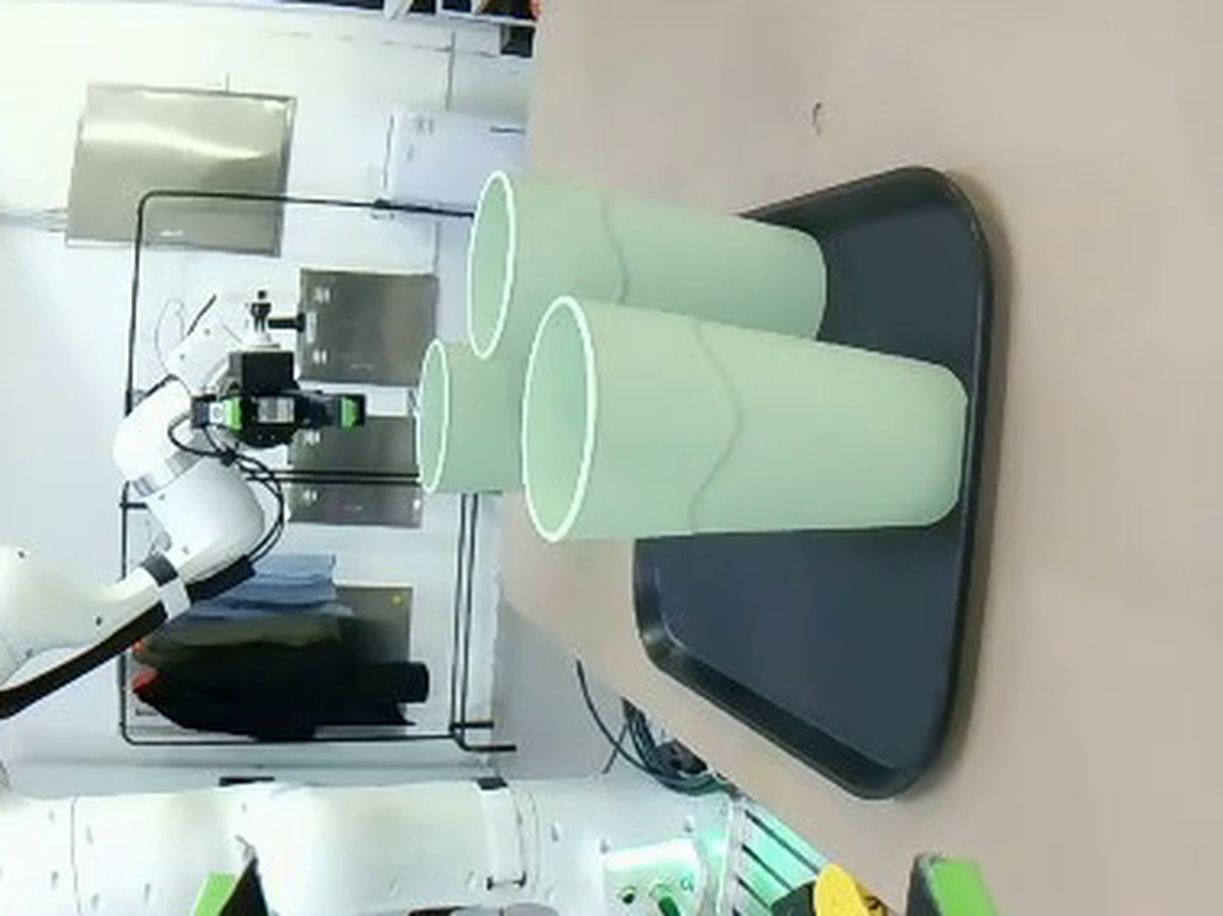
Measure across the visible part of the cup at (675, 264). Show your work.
True size ~ 17.1 cm
Edges: (469, 264), (824, 264)
Size in the image = 824 - 469 = 355 px
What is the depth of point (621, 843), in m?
0.974
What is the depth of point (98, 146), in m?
3.918
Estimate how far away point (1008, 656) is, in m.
0.412
